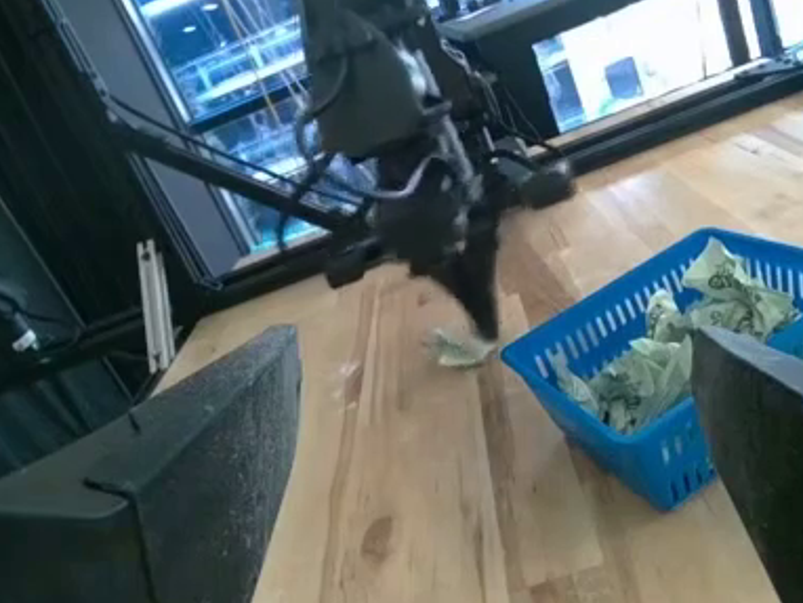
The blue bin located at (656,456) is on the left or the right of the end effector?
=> Right.
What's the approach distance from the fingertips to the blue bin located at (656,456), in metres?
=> Around 0.144 metres.
